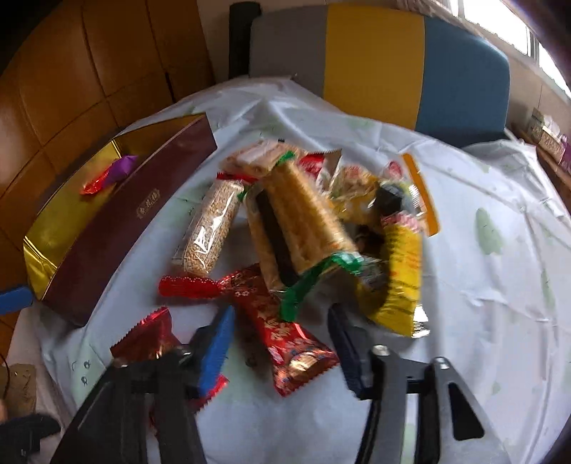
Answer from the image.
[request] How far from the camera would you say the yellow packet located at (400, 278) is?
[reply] It's 92 millimeters away.
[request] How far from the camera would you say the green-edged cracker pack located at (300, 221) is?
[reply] It's 112 millimeters away.
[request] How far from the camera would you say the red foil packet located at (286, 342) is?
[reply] It's 106 millimeters away.
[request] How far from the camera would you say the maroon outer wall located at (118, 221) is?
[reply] It's 151 millimeters away.
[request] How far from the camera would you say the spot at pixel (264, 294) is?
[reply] It's 123 millimeters away.
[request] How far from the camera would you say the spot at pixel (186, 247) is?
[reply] It's 136 millimeters away.
